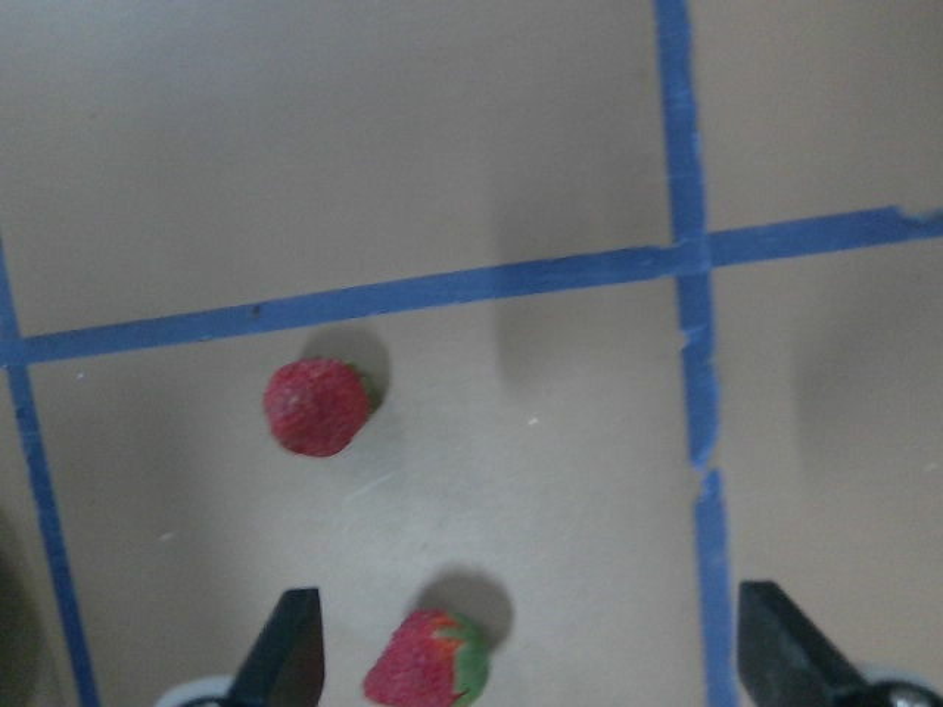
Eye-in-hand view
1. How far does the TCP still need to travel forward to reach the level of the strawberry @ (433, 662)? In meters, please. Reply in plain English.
The remaining forward travel before the fingers are even with the strawberry @ (433, 662) is 0.040 m.
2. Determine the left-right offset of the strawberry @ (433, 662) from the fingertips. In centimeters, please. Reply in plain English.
Measured sideways from the fingers, the position of the strawberry @ (433, 662) is 2.4 cm left.
